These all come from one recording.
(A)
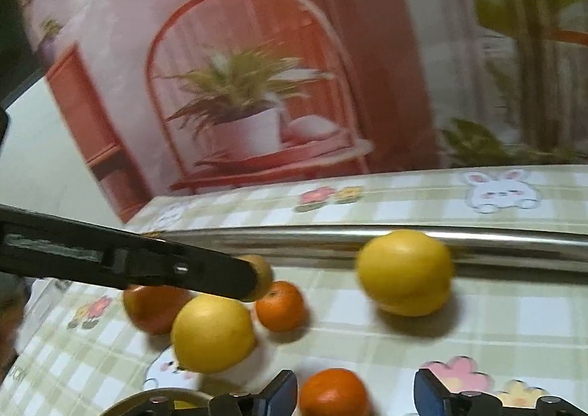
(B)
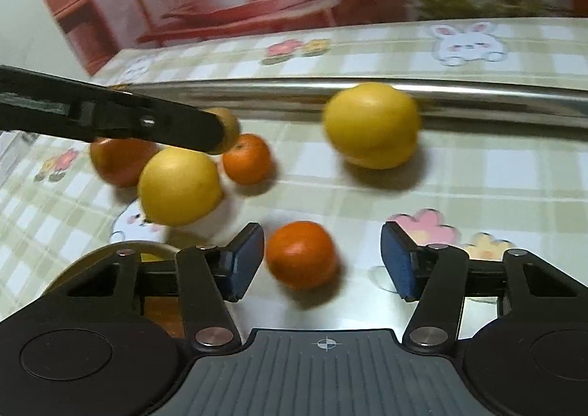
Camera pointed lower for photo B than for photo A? yes
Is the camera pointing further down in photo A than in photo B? no
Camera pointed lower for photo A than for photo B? no
